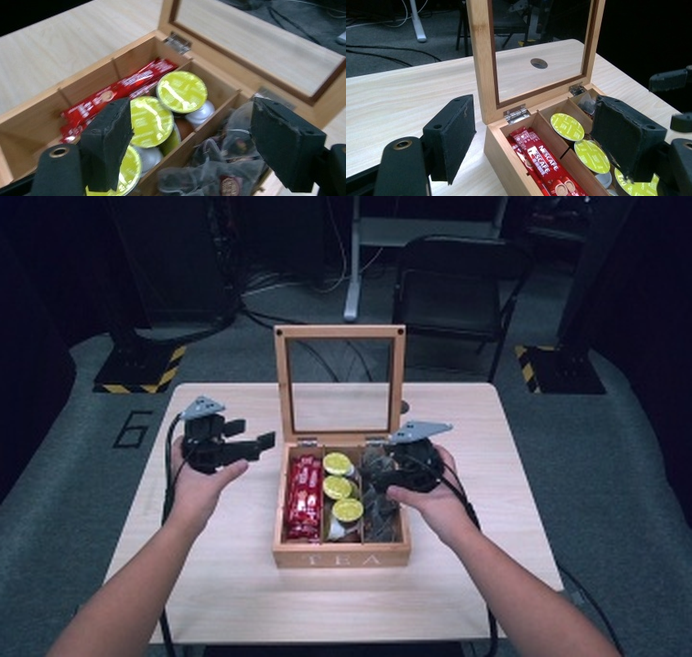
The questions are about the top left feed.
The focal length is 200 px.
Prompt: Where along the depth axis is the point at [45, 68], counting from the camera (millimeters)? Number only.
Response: 348

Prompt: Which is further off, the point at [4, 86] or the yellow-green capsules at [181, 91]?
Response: point at [4, 86]

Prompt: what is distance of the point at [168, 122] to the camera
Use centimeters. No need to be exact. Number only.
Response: 20

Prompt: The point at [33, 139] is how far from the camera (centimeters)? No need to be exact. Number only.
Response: 23

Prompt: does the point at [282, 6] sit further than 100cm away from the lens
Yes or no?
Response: Yes

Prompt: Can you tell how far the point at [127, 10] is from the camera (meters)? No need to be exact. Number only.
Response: 0.46

